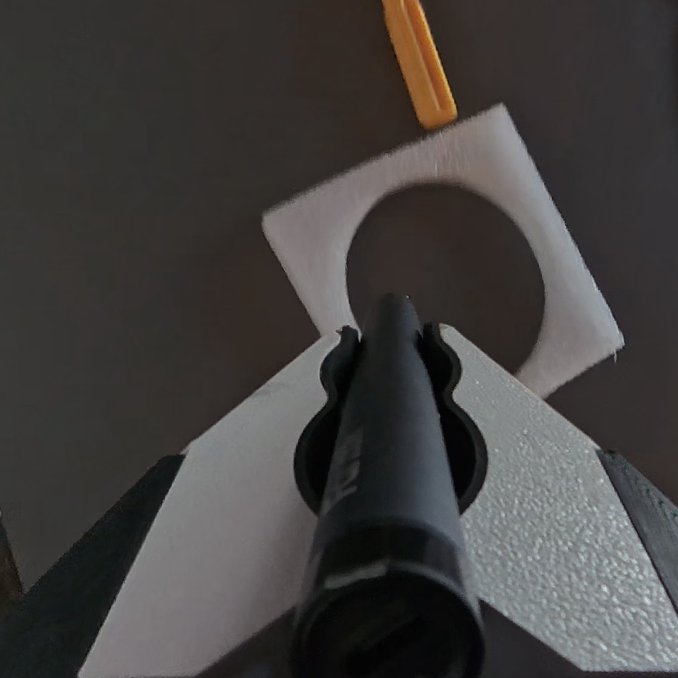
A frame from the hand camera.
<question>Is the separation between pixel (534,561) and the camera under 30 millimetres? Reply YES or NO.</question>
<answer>NO</answer>
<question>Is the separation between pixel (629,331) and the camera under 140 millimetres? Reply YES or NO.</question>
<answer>NO</answer>
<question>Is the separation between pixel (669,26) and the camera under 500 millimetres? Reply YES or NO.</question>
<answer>YES</answer>
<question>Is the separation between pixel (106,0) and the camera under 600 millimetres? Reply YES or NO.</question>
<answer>YES</answer>
